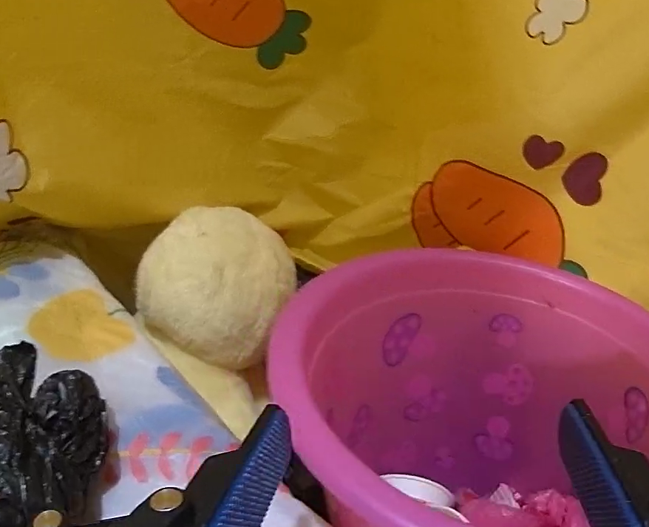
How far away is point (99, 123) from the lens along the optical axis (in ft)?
1.101

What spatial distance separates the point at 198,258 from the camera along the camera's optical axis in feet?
1.113

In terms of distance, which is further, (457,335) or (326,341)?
(457,335)

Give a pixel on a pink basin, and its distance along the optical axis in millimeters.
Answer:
(468, 343), 313 millimeters

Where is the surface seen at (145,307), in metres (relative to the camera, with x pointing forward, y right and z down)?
(0.350, -0.149, 0.033)

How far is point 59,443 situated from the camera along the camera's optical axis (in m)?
0.159

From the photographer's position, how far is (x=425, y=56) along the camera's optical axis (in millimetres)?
415

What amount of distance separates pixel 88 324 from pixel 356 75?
0.360 metres

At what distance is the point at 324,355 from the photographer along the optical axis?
234mm

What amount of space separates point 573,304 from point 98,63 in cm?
42.1

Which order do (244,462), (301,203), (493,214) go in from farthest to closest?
(301,203), (493,214), (244,462)

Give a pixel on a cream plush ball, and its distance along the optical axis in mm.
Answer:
(216, 284), 333 mm

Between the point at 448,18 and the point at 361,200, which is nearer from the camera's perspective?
the point at 448,18

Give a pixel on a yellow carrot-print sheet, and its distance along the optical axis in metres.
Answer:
[432,47], 0.408 metres

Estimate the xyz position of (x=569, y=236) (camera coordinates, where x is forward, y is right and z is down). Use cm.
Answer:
(37.3, 22.5, -2.9)

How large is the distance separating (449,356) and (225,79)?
0.335 metres

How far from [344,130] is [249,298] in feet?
0.773

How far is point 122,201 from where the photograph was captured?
0.373 metres

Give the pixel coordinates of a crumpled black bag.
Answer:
[26, 417]

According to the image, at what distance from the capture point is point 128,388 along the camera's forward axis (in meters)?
0.241

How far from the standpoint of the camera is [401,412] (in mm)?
326
